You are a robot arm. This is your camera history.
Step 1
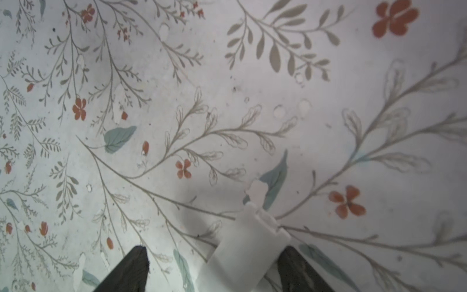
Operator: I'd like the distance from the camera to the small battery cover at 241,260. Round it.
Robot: ~10cm.
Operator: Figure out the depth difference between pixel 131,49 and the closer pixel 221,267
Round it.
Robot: ~3cm.
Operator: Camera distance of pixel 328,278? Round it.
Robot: ~10cm.
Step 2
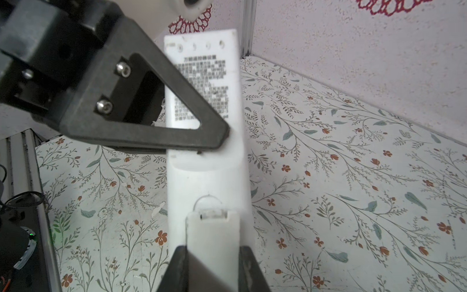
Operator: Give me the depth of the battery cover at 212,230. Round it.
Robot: ~9cm.
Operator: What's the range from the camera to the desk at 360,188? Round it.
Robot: ~37cm.
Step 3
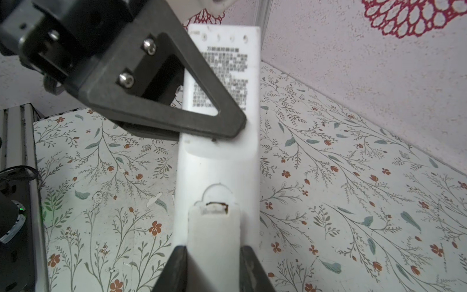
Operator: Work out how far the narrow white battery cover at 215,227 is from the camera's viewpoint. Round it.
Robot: ~9cm.
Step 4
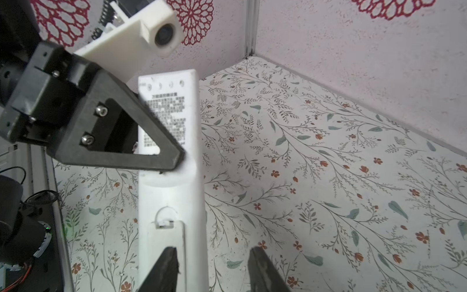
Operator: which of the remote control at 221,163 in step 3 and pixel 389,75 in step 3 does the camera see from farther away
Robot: Pixel 389,75 in step 3.
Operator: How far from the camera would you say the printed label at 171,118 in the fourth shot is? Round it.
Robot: ~14cm.
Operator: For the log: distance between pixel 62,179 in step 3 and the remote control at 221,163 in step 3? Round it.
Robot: ~35cm.
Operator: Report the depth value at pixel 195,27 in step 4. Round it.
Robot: ~62cm.
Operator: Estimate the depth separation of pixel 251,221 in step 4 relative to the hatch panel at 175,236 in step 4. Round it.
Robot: ~22cm.
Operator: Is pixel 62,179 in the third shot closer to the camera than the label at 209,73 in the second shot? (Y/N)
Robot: N.
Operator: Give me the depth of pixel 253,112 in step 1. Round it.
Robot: ~11cm.
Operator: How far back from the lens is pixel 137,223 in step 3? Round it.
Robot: ~28cm.
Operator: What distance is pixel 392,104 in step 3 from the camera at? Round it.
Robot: ~55cm.
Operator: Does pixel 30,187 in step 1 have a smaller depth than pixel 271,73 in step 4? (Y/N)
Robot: Y.
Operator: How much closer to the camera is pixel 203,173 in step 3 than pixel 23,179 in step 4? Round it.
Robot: 28cm.
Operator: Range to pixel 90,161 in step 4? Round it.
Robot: ~12cm.
